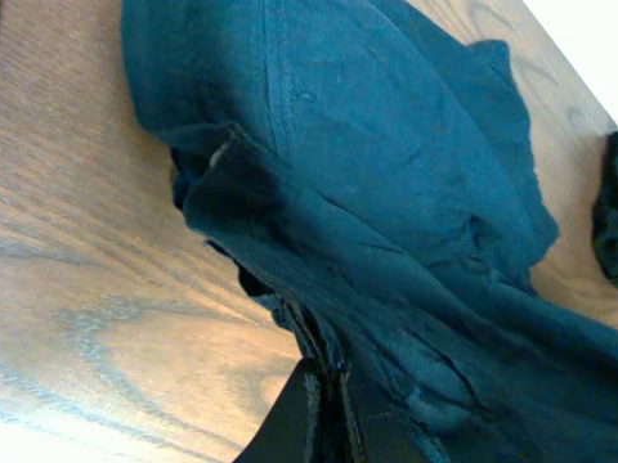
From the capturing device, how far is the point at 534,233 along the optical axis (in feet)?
1.593

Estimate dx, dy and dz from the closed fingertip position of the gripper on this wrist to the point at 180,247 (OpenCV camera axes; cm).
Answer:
(-8.6, -2.4, 17.8)

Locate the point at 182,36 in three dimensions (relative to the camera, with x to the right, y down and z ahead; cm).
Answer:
(-8.2, -12.6, 27.4)

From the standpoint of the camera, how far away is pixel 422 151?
1.252 feet

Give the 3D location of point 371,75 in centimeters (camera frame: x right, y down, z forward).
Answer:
(5.4, -13.3, 35.3)

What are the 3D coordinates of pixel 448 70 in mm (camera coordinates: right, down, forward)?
(144, -167, 422)

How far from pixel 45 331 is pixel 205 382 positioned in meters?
0.096

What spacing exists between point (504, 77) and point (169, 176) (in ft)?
1.329

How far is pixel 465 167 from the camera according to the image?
411 millimetres

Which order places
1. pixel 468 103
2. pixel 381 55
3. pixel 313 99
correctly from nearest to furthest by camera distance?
pixel 313 99, pixel 381 55, pixel 468 103

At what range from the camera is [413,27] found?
0.397 meters

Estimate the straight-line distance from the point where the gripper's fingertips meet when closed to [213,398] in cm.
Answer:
20.4

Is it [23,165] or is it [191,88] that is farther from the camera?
[191,88]

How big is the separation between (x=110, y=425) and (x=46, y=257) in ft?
0.330

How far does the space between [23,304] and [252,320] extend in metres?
0.132

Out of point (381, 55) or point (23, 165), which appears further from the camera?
point (381, 55)

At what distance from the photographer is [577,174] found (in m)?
0.577

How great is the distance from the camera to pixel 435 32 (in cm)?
41.3

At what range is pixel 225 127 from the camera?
272mm

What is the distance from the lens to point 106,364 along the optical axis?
0.244 m

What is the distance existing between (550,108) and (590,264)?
22.7 cm

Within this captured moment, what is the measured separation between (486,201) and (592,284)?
27.9cm

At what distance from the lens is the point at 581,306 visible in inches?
21.42

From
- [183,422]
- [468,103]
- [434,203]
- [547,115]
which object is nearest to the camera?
[183,422]

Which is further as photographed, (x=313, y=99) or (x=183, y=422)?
(x=313, y=99)

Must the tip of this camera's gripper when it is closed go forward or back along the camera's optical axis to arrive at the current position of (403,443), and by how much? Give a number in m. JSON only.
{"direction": "back", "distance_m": 0.035}

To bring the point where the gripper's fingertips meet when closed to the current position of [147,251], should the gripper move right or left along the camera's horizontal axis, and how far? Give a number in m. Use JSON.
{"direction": "left", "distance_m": 0.103}
